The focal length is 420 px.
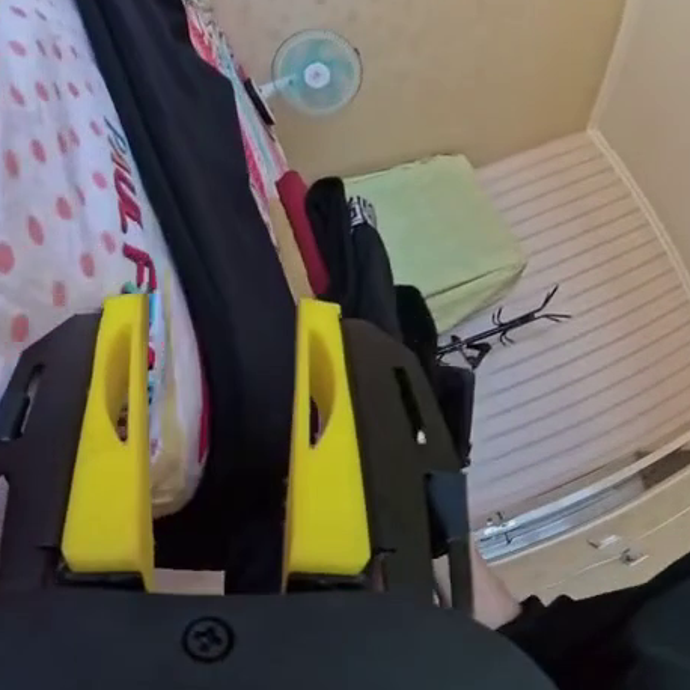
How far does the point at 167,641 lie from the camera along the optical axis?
0.045 meters

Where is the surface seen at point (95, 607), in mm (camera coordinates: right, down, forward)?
(-31, 37, 45)

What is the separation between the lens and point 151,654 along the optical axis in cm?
4.3

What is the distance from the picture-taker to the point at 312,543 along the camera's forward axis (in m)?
0.068

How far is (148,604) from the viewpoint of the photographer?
48mm

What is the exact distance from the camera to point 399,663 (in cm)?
4.9

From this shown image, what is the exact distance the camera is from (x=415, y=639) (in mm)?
52

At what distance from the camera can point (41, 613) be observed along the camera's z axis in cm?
4.1

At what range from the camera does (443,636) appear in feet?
0.175

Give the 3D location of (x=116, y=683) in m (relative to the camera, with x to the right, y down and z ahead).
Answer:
(-0.025, 0.044, 0.039)

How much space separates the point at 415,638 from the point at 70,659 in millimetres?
46

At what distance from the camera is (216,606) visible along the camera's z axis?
0.050 meters

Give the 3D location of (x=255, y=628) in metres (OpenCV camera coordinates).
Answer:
(-0.010, 0.038, 0.049)
